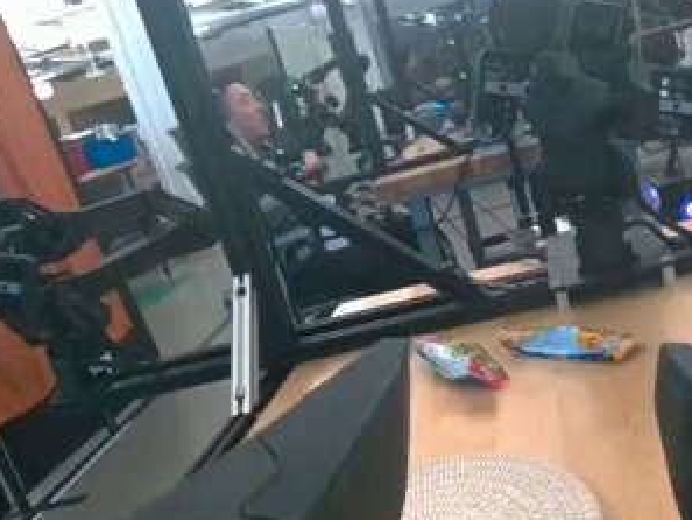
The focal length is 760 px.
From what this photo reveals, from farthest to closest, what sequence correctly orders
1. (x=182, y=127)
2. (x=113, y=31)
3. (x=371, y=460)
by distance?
(x=113, y=31), (x=182, y=127), (x=371, y=460)

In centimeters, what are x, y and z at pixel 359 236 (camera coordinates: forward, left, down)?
(79.8, -1.8, -2.4)

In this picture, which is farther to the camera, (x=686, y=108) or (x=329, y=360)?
(x=329, y=360)

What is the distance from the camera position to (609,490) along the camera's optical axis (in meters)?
0.426

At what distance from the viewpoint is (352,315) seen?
85.9cm

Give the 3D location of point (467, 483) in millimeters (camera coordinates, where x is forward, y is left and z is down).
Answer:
(475, -78, 142)

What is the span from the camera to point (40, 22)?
14.432ft

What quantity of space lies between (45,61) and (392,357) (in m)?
4.829

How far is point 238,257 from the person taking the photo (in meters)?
0.806

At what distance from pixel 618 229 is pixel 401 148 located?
1598 mm

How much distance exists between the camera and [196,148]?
30.91 inches

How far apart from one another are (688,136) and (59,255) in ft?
2.058

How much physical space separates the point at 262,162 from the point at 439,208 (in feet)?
4.262

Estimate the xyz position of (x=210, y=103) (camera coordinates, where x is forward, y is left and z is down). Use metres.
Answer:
(0.777, 0.129, -0.154)

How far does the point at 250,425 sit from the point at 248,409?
25 mm

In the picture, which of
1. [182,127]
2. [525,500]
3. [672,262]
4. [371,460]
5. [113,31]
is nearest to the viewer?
[371,460]

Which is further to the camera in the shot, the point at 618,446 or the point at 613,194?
the point at 613,194

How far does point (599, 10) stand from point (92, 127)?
458.3 cm

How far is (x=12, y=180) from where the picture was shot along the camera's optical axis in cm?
293.6

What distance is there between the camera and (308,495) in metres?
0.064

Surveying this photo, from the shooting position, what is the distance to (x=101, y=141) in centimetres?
478.0

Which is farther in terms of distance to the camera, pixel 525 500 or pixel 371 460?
pixel 525 500

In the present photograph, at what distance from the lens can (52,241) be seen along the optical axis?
0.829 meters
